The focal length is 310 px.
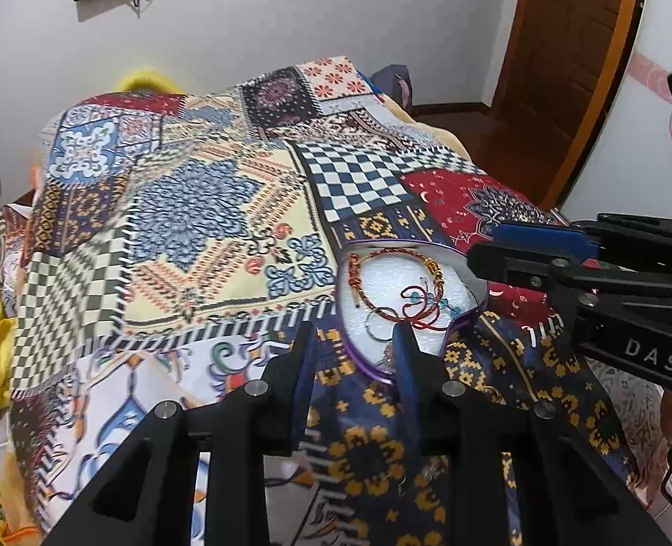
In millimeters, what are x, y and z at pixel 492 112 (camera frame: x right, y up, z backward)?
(1079, 1107, -1714)

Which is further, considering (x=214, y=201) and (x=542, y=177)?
(x=542, y=177)

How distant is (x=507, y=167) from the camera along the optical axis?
4.705ft

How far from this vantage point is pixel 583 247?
114 mm

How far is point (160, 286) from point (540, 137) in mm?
2010

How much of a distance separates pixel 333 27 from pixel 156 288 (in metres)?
1.400

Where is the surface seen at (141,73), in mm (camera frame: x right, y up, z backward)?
(-810, 780, -857)

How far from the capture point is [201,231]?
0.768ft

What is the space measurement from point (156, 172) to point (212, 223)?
0.125m

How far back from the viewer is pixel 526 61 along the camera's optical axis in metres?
1.261

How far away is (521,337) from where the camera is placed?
0.576ft

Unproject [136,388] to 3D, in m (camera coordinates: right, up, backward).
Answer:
(-0.119, -0.070, -0.145)

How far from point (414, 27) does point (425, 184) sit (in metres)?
1.494

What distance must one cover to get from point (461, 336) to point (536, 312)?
0.063 m

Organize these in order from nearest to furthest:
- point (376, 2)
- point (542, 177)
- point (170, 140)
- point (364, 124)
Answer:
1. point (170, 140)
2. point (364, 124)
3. point (376, 2)
4. point (542, 177)

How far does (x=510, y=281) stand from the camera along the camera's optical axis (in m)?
0.120

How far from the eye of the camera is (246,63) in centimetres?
104.6

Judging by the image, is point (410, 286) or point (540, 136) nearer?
point (410, 286)

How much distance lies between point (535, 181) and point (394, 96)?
916mm

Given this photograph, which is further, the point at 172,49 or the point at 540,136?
the point at 540,136

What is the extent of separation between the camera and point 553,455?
4.7 centimetres

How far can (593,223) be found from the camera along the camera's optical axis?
0.125 metres

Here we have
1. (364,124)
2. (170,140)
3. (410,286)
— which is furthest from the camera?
(364,124)
